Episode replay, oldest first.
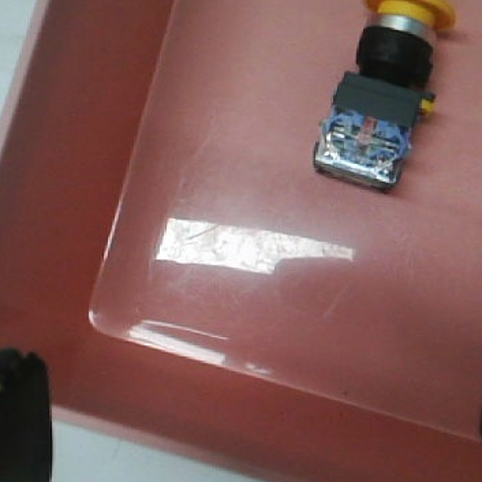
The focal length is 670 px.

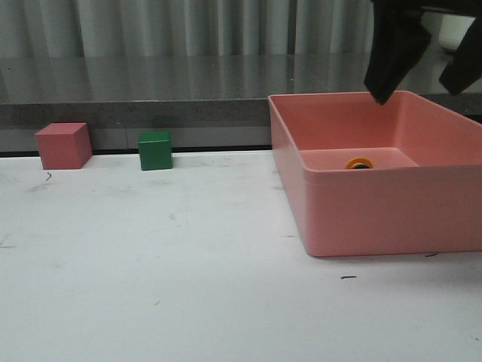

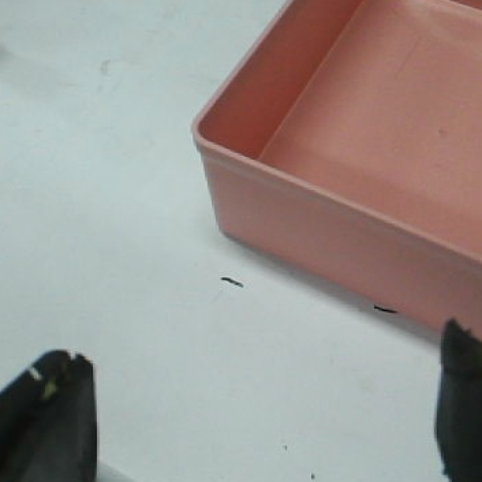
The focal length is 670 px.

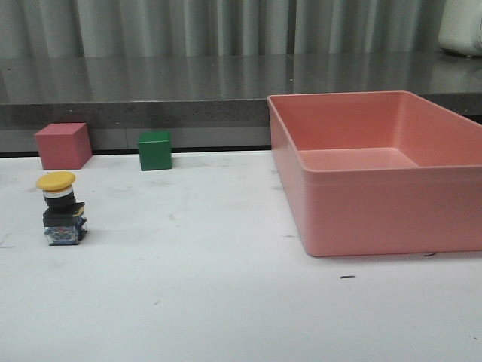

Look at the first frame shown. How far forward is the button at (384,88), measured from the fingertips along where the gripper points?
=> The button at (384,88): 17.2cm.
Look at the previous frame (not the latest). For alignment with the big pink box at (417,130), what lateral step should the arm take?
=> About 11.9cm to the right.
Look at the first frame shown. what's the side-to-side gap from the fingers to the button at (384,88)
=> Estimate: 5.0cm to the right.
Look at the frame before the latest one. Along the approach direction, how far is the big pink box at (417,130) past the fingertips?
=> Approximately 39.2cm.
